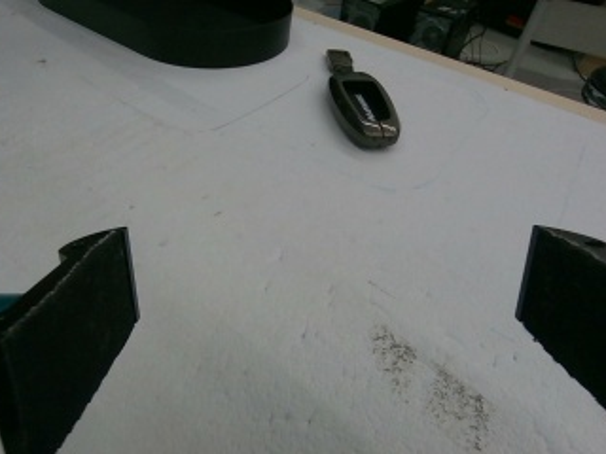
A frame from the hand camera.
### What's the 3D distance pixel (135, 169) to pixel (432, 407)? (in millimeters)
approx 189 millimetres

### Give me the depth of pixel (161, 273). (in millimeters)
About 181 millimetres from the camera.

### What's the depth to pixel (495, 38)? (in millimeters)
About 2331 millimetres from the camera.

### What distance separates pixel (584, 59) from the camera? (in millimeters)
About 2269 millimetres from the camera.

### Does pixel (432, 407) or pixel (533, 139) sit farther from the camera?
Pixel (533, 139), by depth.

